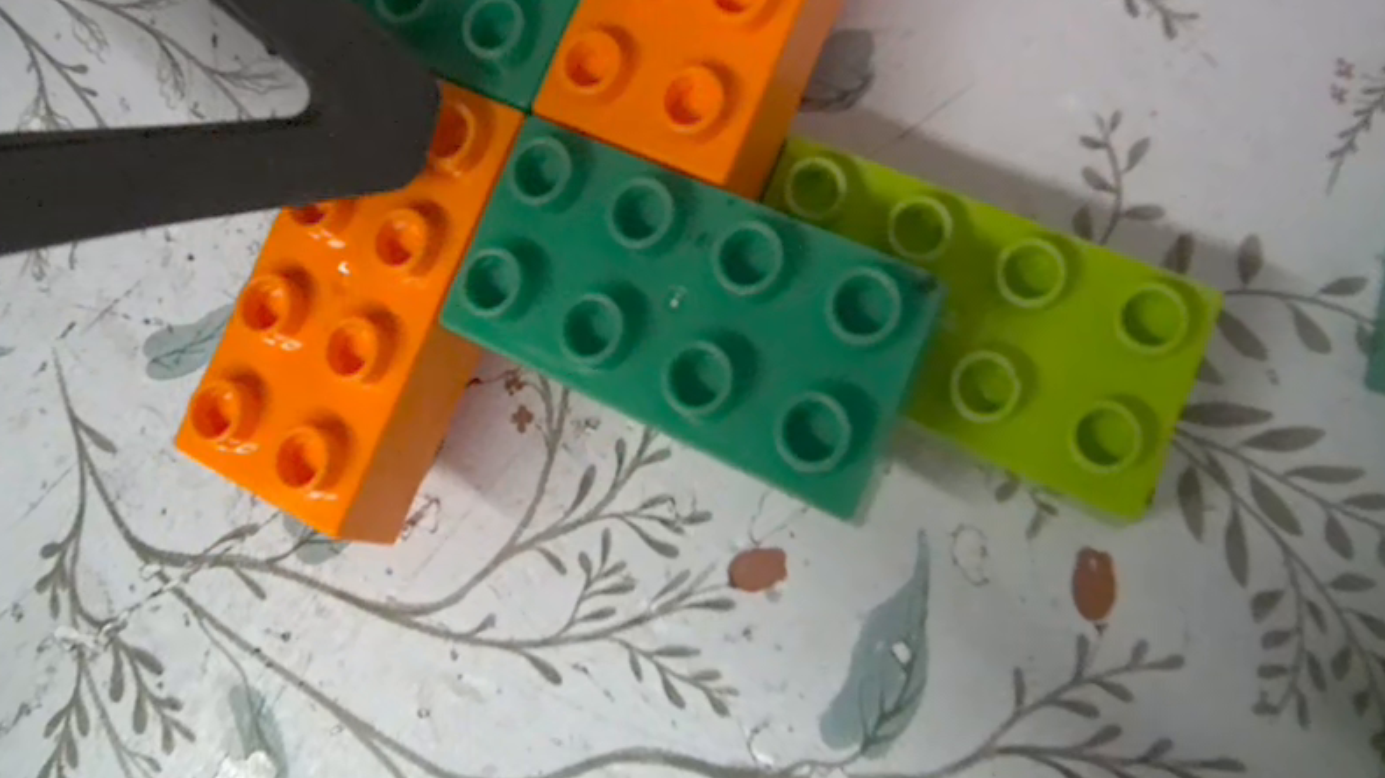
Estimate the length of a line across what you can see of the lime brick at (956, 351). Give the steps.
Physical size ≈ 3.1 cm
Edge pixels: (927, 429), (1009, 213)
Size in the image = √((1009 − 927)² + (429 − 213)²) = 231 px
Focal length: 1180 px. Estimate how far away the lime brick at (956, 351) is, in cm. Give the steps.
Depth = focal length × physical size / size in the image = 1180 × 3.1 / 231 = 15.8 cm
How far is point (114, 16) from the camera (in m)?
0.248
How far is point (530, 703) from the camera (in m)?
0.192
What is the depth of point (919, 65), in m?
0.197
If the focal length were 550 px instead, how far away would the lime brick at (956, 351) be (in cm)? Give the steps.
Depth = focal length × physical size / size in the image = 550 × 3.1 / 231 = 7.4 cm
